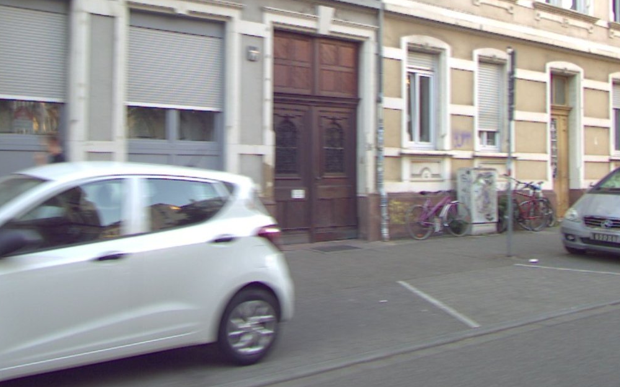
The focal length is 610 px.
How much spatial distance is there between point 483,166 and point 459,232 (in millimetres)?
1523

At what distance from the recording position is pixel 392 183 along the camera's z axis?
1261cm

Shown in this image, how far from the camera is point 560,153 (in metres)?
17.3

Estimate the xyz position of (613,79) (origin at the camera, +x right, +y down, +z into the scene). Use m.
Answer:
(8.57, -3.19, 18.89)

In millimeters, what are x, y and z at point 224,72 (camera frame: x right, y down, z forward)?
(-1407, -1910, 9880)

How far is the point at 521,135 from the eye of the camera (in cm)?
1557

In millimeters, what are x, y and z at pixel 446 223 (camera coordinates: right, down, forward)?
(2804, 575, 13503)

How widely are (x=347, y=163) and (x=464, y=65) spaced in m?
3.87

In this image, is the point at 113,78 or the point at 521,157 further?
the point at 521,157

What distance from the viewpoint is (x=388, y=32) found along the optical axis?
12.4 m

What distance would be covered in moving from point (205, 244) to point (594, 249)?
8886mm

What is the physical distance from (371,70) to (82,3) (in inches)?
232

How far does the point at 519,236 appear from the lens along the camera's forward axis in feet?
42.4

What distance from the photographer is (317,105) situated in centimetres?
1160

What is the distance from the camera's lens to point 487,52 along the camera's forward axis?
574 inches

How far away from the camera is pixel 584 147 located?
17593 millimetres

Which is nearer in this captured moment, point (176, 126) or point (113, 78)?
point (113, 78)

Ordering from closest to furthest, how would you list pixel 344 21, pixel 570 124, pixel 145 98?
1. pixel 145 98
2. pixel 344 21
3. pixel 570 124

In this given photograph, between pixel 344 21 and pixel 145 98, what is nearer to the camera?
pixel 145 98

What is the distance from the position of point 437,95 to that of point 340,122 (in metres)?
2.70

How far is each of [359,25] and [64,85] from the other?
5922mm

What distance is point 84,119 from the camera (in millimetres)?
8317

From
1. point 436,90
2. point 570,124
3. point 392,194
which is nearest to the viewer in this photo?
point 392,194
